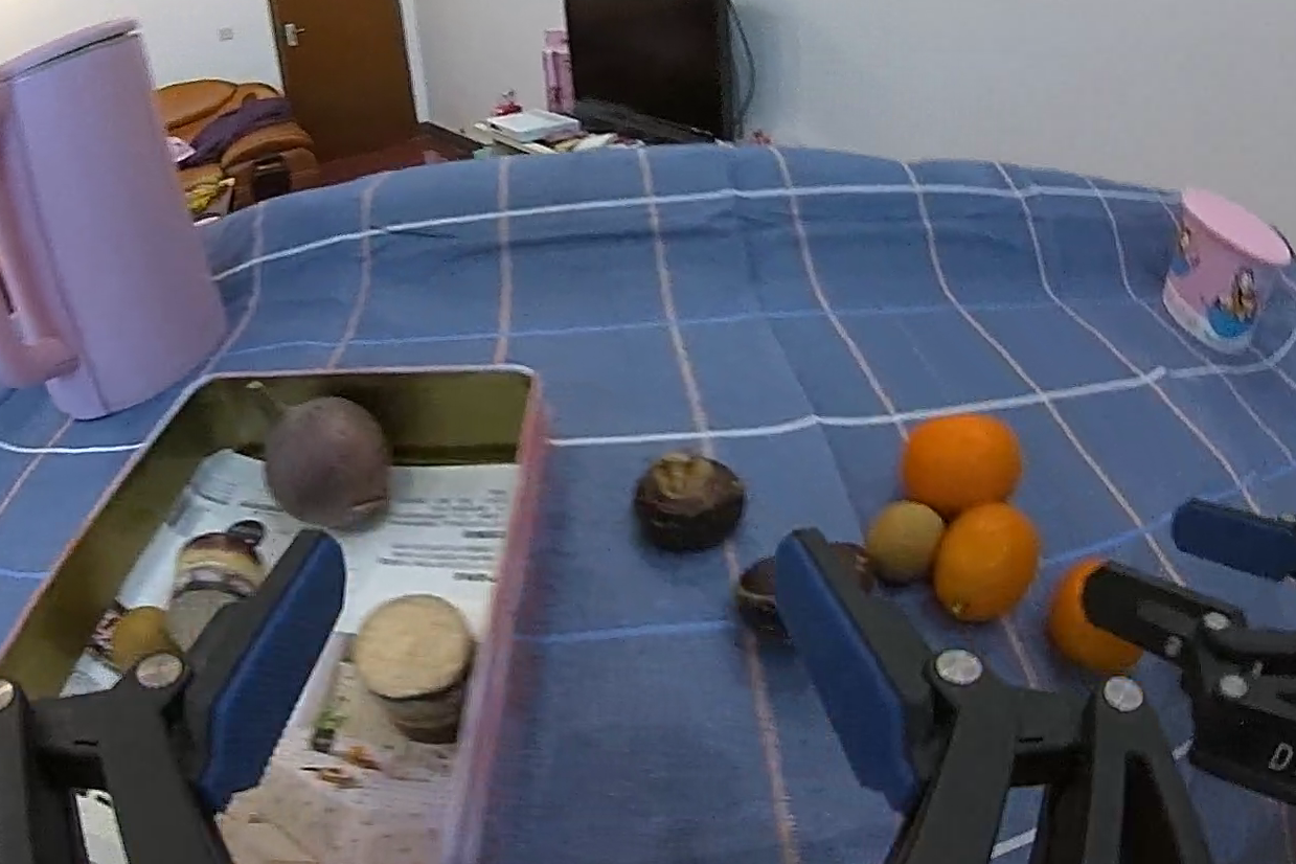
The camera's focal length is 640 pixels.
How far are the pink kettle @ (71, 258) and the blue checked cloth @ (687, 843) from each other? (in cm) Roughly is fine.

37 cm

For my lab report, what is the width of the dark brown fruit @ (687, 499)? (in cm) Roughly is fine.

4 cm

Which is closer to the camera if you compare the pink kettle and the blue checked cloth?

The blue checked cloth

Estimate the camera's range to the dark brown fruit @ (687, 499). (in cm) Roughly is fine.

20 cm

